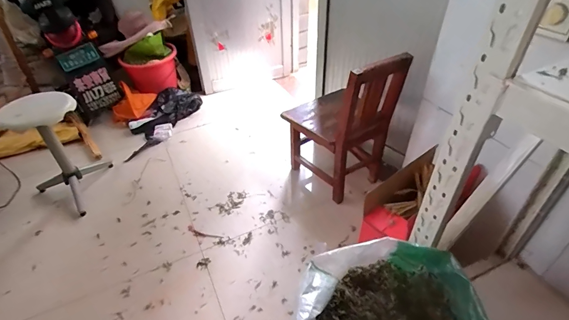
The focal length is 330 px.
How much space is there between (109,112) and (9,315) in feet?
3.71

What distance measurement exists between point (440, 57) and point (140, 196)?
1.25 meters

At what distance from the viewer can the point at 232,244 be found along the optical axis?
1.23m

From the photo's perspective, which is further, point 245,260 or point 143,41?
point 143,41

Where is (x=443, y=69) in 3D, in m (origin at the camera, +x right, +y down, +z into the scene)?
(0.481, -0.275, 1.038)

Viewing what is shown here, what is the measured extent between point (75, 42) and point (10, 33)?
65.6cm

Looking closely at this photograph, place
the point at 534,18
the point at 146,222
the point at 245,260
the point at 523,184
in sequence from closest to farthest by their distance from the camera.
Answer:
the point at 534,18
the point at 523,184
the point at 245,260
the point at 146,222

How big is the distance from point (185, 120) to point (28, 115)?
0.81 m

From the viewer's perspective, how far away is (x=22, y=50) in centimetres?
198.6

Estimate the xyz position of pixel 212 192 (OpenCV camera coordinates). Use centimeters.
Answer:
(-32.3, 14.7, 143.9)

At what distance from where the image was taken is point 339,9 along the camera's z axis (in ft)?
4.61

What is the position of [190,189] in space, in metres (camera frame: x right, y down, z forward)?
(-0.430, 0.134, 1.456)

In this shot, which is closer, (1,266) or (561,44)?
(561,44)

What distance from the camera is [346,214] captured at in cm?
128.3

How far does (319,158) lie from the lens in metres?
2.17

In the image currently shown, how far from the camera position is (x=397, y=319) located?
1.818ft

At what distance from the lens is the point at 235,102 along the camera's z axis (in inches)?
75.89

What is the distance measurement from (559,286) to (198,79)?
2068 millimetres

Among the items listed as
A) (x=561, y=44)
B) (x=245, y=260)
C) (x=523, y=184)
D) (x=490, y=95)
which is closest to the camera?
(x=490, y=95)

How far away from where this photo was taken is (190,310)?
3.394 ft

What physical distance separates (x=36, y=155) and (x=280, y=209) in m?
1.37

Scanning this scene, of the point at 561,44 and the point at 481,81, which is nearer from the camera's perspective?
the point at 481,81

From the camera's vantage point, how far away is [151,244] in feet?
4.06
